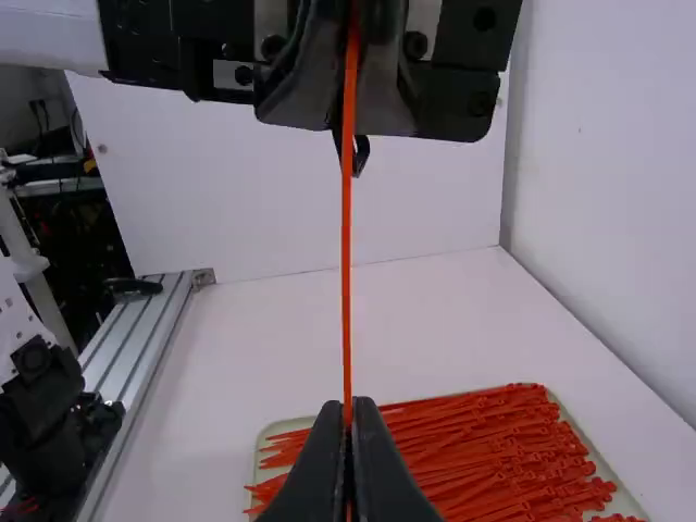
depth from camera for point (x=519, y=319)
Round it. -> It's 69 centimeters away.
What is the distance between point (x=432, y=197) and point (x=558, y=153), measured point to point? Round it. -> Estimated: 24 centimeters.
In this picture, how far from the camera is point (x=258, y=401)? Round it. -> Roughly 57 centimeters.
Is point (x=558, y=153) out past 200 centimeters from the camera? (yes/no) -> no
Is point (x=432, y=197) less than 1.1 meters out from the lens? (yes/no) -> yes
